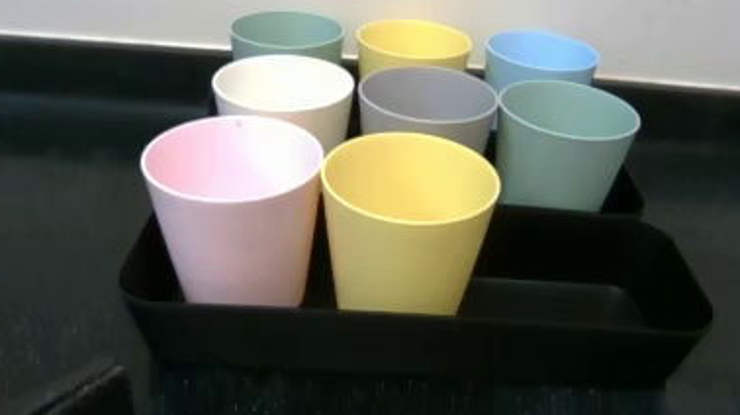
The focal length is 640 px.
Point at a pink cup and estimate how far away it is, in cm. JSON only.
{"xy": [233, 210], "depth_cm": 24.5}
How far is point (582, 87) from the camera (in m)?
0.366
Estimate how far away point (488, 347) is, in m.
0.273
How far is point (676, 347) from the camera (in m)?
0.273
